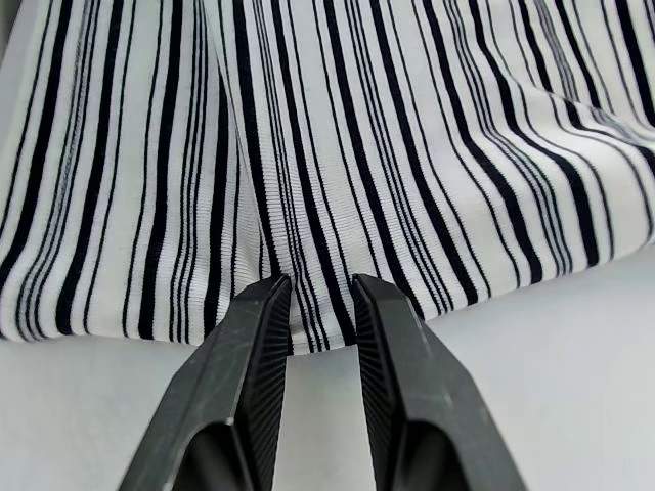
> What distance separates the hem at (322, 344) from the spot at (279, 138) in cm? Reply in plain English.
Roughly 7.3 cm.
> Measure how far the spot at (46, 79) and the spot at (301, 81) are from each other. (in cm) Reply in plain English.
roughly 10.1 cm
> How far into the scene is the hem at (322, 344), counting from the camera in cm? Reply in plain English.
10.4 cm from the camera.
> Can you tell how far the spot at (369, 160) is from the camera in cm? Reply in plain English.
About 11.3 cm.
